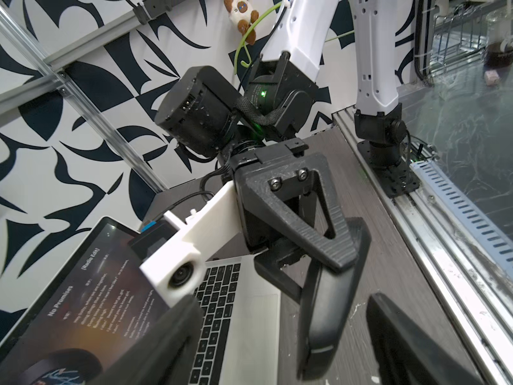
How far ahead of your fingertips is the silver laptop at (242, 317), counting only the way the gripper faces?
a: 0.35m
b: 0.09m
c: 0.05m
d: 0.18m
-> d: 0.18m
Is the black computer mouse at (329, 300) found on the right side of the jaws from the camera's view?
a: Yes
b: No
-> a: Yes
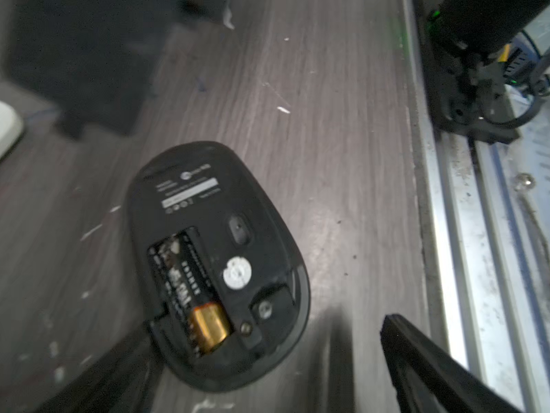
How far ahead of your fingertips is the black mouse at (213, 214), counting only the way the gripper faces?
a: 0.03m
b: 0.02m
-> b: 0.02m
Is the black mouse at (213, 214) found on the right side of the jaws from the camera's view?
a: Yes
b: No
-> b: No
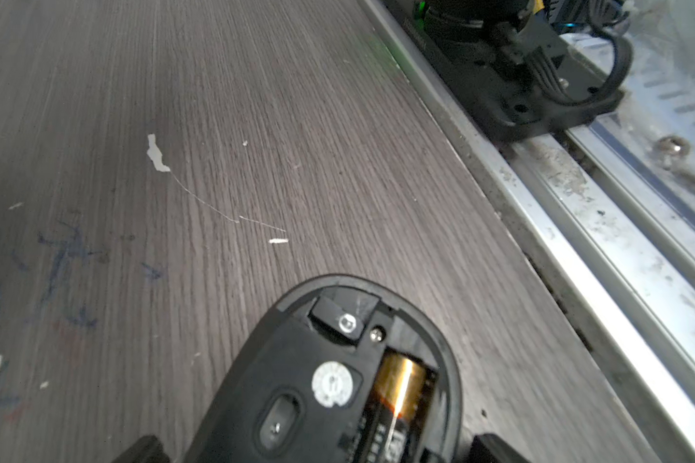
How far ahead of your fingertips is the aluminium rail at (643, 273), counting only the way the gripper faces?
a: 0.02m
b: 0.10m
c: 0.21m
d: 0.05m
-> d: 0.05m
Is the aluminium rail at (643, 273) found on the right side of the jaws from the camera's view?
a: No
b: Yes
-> b: Yes
